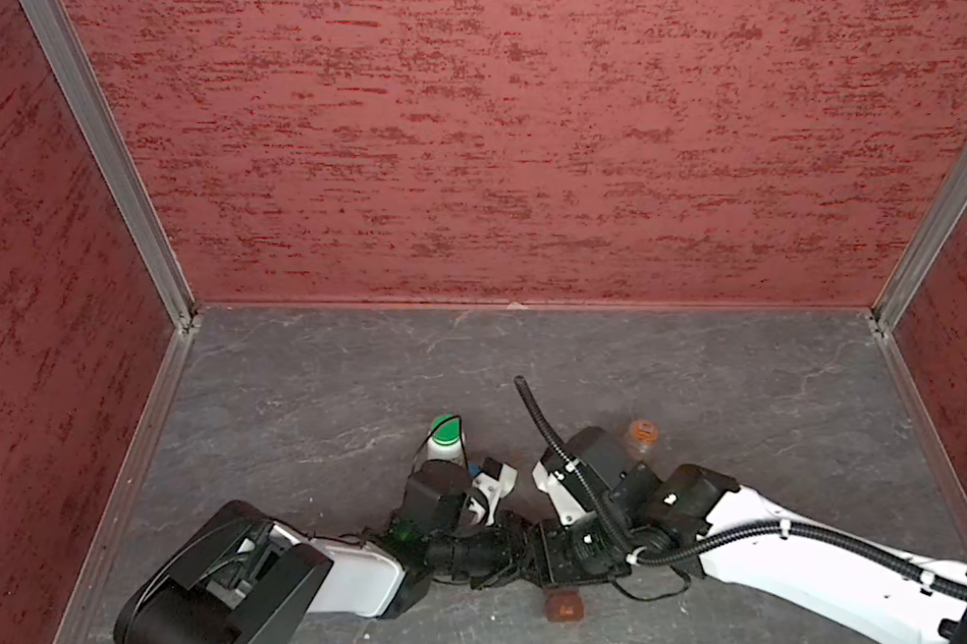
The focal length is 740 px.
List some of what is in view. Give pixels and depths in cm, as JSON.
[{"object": "brown weekly pill organizer", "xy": [566, 605], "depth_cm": 86.5}]
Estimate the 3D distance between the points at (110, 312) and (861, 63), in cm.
107.0
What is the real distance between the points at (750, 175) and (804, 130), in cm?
9.1
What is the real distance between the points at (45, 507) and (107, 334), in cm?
26.6
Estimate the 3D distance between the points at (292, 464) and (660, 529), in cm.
63.2
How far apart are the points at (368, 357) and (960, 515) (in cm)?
89.8
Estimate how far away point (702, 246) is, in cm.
116.2
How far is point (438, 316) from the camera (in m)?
1.24
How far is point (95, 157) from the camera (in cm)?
101.8
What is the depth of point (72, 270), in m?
0.97
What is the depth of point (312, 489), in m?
1.02
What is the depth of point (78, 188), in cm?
98.1
